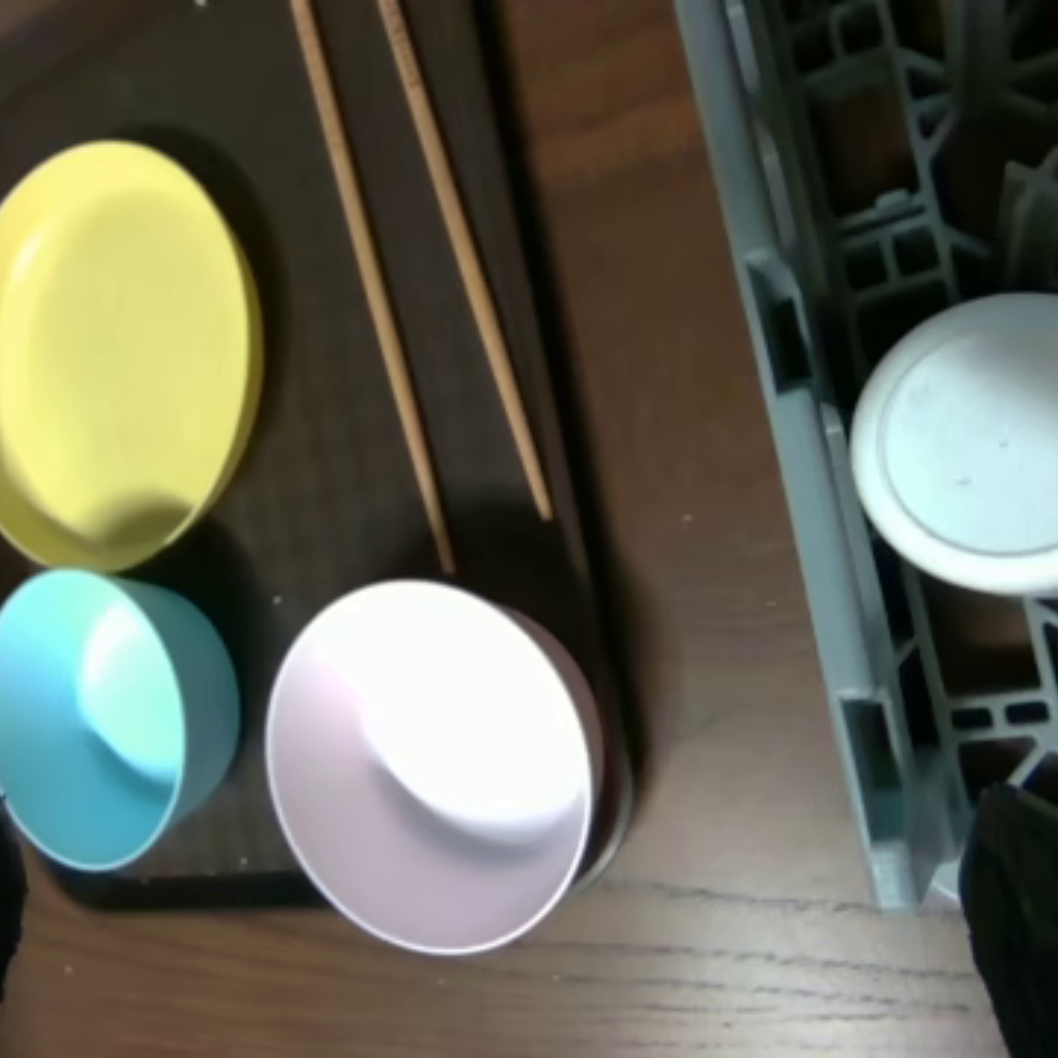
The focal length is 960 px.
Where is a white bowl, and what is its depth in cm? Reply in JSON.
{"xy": [433, 718], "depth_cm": 34.6}
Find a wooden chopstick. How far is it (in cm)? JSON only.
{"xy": [498, 348], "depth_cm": 33.4}
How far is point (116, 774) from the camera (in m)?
0.422
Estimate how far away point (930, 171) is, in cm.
26.1
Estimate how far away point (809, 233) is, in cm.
23.7
